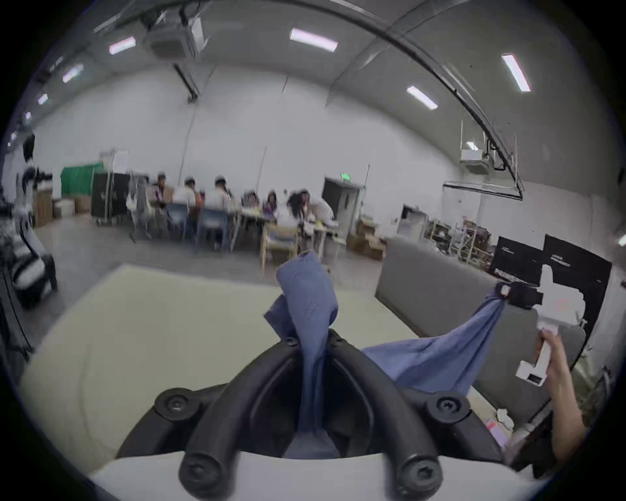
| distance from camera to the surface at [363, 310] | 1.187 m |
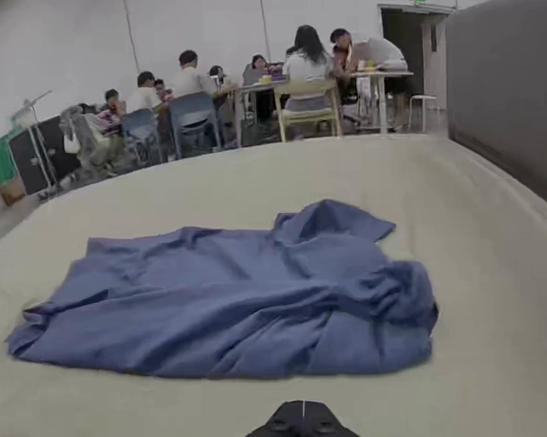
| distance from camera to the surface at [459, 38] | 0.814 m |
